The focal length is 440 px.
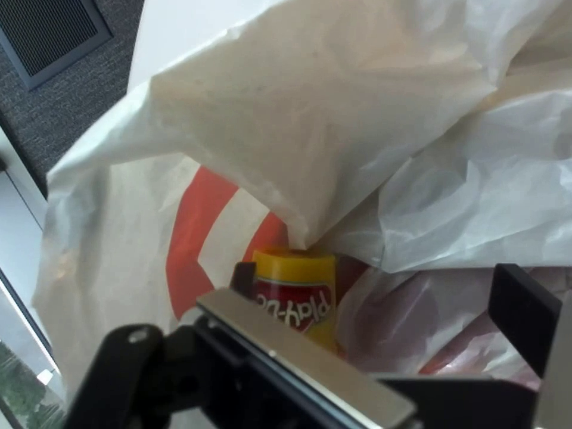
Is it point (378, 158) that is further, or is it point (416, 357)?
point (416, 357)

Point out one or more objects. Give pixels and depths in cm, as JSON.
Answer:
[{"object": "floor vent", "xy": [43, 36], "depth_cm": 97.0}]

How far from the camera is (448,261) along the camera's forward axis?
0.180m

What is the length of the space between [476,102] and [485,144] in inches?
0.79

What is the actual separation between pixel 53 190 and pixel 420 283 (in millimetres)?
157

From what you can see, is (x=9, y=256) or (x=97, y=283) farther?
(x=9, y=256)

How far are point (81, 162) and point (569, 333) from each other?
14.2 cm

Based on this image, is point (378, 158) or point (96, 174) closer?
point (96, 174)

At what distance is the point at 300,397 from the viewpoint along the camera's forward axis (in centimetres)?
8.2

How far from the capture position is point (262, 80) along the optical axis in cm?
14.6

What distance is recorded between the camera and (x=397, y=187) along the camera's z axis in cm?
18.3

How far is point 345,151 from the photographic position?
6.80 inches

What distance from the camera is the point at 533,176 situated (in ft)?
0.542

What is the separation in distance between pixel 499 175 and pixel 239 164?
0.102 m

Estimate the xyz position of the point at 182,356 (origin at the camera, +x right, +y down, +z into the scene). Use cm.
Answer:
(-2.5, 3.5, 10.8)

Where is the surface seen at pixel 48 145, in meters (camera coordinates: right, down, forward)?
(-0.554, -0.161, 1.032)

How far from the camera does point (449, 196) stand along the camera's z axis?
0.178 meters

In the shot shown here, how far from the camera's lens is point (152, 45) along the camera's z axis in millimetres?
207
